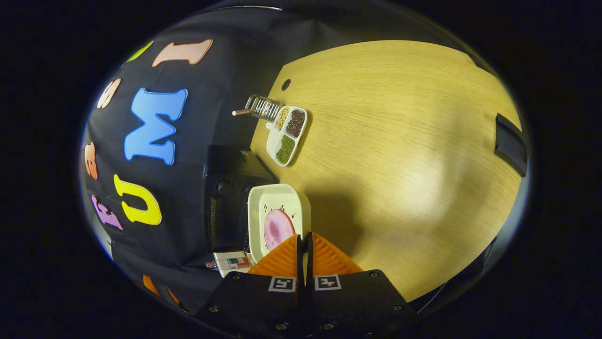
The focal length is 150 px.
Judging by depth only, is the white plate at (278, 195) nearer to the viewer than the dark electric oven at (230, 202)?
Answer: yes
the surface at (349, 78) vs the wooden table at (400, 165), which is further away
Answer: Probably the surface at (349, 78).
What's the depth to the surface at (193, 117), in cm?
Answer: I'd say 43.3 cm.
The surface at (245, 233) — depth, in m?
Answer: I'd estimate 0.443 m.
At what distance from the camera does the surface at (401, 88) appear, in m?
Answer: Around 0.157 m.
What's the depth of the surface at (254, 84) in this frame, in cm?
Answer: It's roughly 49.7 cm from the lens.
